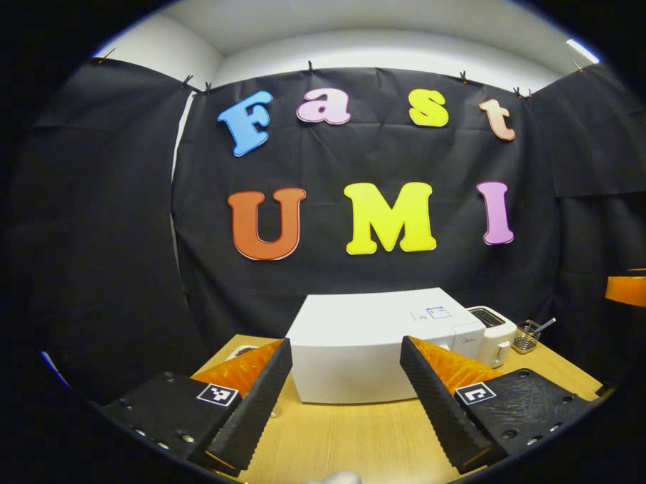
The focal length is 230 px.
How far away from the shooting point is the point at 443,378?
78mm

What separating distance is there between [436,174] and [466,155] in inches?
6.91

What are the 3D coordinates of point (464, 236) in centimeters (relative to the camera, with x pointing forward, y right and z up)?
(73.7, 53.3, 2.5)

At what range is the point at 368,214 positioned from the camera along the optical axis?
0.78m

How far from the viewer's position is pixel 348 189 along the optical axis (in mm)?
781

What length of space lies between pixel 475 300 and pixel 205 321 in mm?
1125

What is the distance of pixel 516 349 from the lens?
1.339 ft

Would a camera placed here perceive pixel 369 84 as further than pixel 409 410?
Yes

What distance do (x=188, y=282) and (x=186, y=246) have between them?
0.540 ft

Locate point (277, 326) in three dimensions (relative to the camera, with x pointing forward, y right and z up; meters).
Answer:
(0.804, -0.183, -0.365)

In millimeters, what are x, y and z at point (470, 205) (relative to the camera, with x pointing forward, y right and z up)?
(730, 563, 161)

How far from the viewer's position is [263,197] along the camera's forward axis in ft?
2.61

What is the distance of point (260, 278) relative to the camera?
800mm

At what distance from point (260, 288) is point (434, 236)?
679 mm

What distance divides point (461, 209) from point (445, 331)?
61.7 centimetres

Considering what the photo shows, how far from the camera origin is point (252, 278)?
2.625 feet

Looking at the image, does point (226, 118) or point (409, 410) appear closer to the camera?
point (409, 410)

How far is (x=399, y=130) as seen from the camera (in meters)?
0.74

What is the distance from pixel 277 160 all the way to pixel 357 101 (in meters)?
0.43

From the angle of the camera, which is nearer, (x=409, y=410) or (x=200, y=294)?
(x=409, y=410)

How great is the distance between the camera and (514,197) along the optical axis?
0.67 metres
